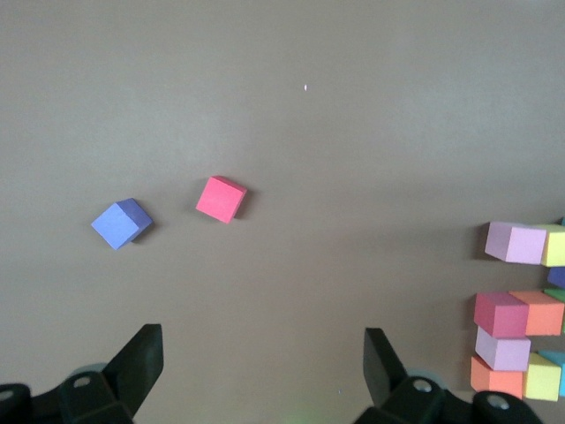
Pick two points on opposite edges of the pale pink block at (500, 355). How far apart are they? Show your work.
Actual span ≈ 6.1 cm
Endpoints: (497, 370), (505, 338)
Span in pixels = √((505 - 497)² + (370 - 338)²) = 33 px
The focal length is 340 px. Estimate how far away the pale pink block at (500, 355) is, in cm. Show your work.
Depth = focal length · actual span / span in pixels = 340 · 6.1 / 33 = 62.8 cm
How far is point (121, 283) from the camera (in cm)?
64.9
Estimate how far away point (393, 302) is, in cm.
65.7
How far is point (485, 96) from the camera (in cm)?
59.4
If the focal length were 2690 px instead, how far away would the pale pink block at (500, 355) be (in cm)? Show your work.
Depth = focal length · actual span / span in pixels = 2690 · 6.1 / 33 = 497.2 cm
